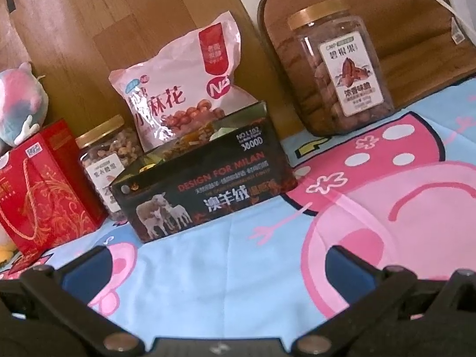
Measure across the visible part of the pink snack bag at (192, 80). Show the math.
Real size ~ 19.4 cm
Endpoints: (132, 111), (239, 57)
Apparent size = sqrt((239 - 132)**2 + (111 - 57)**2) = 120 px
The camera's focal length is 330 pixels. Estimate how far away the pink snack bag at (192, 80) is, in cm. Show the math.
Depth = focal length * real size / apparent size = 330 * 19.4 / 120 = 53.3 cm
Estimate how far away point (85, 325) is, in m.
0.061
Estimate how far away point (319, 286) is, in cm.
20.6
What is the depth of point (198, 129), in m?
0.422
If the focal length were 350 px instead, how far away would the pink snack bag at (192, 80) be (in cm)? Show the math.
Depth = focal length * real size / apparent size = 350 * 19.4 / 120 = 56.6 cm
